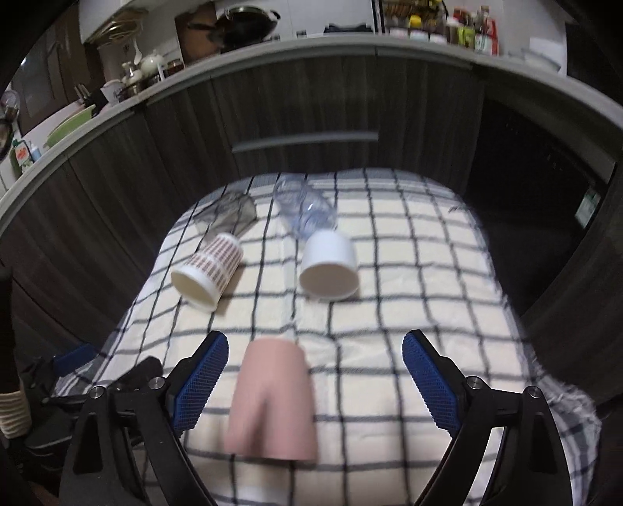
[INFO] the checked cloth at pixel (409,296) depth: 0.28 m
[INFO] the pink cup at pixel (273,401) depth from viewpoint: 0.16 m
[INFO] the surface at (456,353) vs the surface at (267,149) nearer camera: the surface at (456,353)
